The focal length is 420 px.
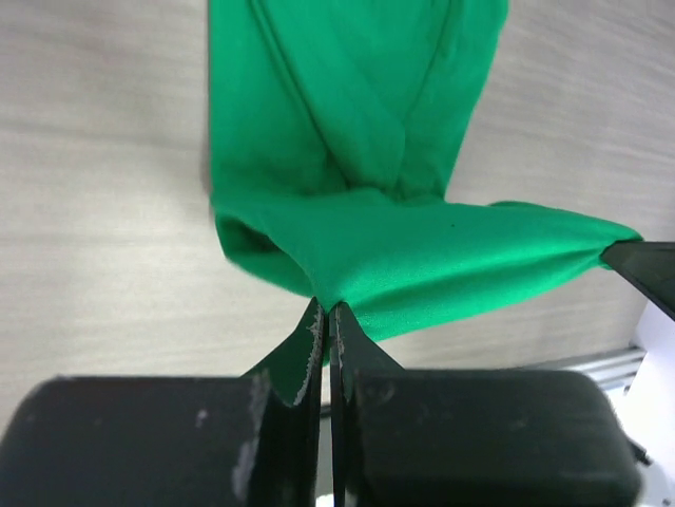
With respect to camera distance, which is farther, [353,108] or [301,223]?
[353,108]

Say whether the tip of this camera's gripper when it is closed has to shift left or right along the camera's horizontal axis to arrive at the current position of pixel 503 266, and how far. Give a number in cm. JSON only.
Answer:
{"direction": "right", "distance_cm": 8.4}

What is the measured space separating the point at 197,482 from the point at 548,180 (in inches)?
18.56

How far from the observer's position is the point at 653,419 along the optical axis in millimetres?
697

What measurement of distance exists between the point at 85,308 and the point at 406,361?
298 millimetres

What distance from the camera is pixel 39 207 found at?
240 mm

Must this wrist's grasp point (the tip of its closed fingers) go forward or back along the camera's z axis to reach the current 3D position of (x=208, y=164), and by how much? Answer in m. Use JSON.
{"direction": "forward", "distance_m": 0.124}

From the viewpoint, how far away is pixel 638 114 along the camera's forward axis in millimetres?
458

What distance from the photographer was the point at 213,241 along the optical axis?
0.966ft

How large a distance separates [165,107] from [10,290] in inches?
5.75

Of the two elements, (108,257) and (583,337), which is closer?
(108,257)

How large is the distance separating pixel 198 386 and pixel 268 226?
171 millimetres

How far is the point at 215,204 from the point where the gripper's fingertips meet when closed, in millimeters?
157

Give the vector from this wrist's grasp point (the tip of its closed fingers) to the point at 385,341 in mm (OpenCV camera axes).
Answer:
(50, 66, 260)

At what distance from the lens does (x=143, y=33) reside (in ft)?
0.761

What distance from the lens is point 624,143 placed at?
0.465 meters

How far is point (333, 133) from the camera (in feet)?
0.958

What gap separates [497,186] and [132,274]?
1.073 ft

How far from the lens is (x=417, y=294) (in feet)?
0.590

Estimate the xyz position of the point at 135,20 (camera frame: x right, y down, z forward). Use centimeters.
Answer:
(-11.3, -13.1, 22.8)

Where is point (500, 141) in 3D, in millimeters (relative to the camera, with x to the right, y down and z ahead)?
(149, -106, 380)

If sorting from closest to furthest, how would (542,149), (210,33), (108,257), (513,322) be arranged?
1. (210,33)
2. (108,257)
3. (542,149)
4. (513,322)

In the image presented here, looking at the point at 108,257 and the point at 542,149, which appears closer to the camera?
the point at 108,257

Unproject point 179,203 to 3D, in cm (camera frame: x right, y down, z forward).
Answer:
(-10.5, -3.5, 27.4)

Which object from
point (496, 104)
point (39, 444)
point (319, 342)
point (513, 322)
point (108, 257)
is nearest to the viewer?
point (39, 444)

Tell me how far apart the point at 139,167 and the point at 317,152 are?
11.9cm

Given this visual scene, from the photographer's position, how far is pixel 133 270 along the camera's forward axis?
0.277 metres
